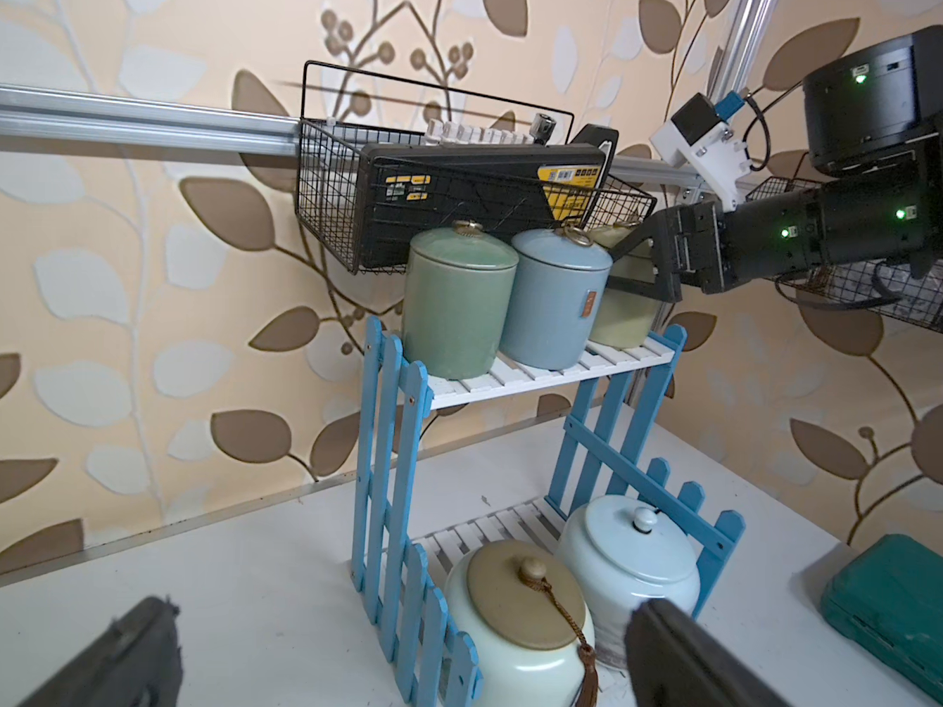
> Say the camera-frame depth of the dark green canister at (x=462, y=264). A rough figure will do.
31 cm
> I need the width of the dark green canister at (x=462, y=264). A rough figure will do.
7 cm
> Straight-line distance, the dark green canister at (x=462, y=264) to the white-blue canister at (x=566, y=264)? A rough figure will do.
9 cm
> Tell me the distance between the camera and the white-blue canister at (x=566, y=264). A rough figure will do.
35 cm
